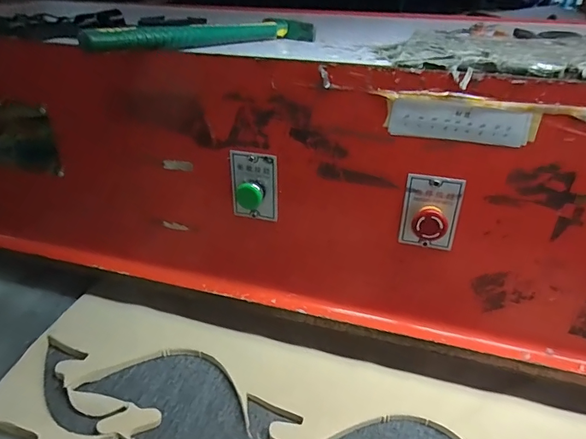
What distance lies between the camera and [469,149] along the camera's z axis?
1.463 feet

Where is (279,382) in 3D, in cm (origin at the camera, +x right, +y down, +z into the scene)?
(-2.1, 24.5, 64.6)

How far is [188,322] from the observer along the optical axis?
2.431 ft

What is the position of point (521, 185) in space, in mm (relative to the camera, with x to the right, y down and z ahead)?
(236, -35, 445)

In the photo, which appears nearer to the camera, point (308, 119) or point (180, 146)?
point (308, 119)

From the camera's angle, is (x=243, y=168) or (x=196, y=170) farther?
(x=196, y=170)

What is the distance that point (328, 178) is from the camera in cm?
50.9

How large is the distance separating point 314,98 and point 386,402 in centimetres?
42.7

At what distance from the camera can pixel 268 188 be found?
21.36 inches

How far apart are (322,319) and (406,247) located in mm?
161

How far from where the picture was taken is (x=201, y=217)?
80.9cm

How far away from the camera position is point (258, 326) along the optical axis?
24.45 inches

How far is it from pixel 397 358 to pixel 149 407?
351mm

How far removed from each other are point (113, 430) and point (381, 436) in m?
0.329

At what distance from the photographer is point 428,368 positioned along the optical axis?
2.051 feet

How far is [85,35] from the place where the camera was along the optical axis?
0.443 metres

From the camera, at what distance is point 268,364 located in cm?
67.8

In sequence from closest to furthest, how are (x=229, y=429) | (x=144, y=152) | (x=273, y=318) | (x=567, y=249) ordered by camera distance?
1. (x=567, y=249)
2. (x=229, y=429)
3. (x=273, y=318)
4. (x=144, y=152)

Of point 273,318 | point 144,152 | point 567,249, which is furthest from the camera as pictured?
point 144,152

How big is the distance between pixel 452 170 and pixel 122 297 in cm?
57.7

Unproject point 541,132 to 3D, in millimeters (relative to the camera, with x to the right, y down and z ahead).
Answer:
(240, -84, 414)

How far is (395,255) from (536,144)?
198 millimetres
